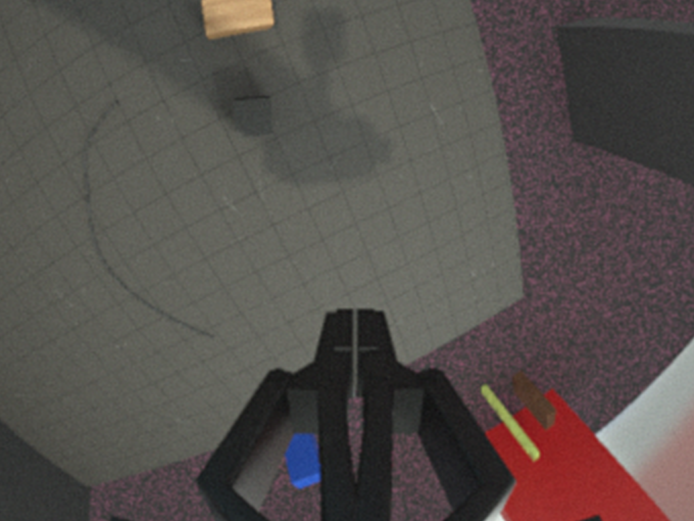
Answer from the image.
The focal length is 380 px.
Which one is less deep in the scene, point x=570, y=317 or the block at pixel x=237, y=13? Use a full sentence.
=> Comparing how far point x=570, y=317 and the block at pixel x=237, y=13 are from the camera, the nearer is the block at pixel x=237, y=13.
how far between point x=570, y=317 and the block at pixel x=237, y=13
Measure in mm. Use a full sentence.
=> The distance separating point x=570, y=317 and the block at pixel x=237, y=13 is roughly 2291mm.
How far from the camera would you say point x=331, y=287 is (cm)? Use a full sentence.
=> Point x=331, y=287 has a depth from the camera of 48.3cm.
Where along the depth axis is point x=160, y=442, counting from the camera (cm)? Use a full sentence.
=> Along the camera's viewing axis, point x=160, y=442 is 53.7cm out.
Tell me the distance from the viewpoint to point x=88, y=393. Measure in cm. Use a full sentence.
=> The range from the camera to point x=88, y=393 is 45.4cm.
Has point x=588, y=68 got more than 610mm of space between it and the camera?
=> yes
